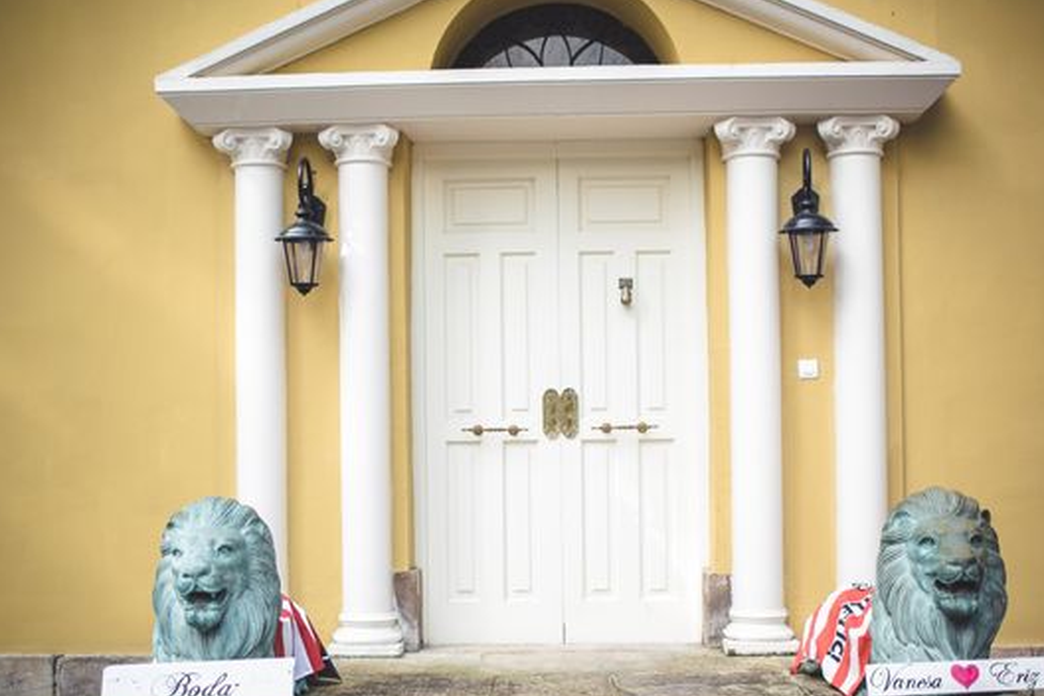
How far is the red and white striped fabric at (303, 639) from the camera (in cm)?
529.7
